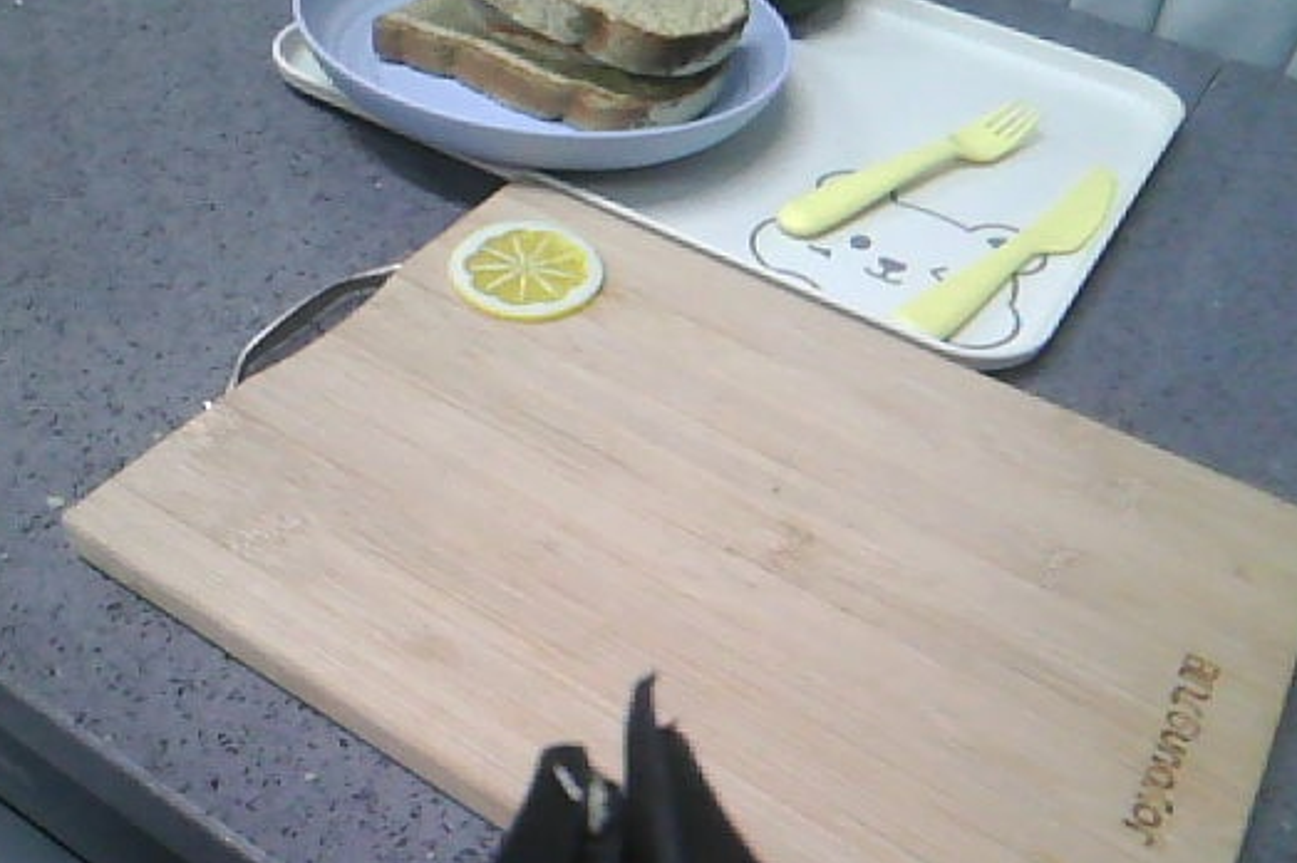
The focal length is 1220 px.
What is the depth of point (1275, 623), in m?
0.372
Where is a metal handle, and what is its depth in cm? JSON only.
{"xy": [296, 318], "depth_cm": 45.6}
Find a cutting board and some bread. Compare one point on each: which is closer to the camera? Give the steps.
Cutting board: pixel (968, 641), depth ≈ 35.9 cm
Bread: pixel (445, 33), depth ≈ 54.6 cm
Depths: 35.9 < 54.6
Closer: cutting board
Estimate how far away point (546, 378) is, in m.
0.425
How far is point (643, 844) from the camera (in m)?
0.093
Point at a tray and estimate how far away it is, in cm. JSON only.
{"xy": [896, 70], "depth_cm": 62.0}
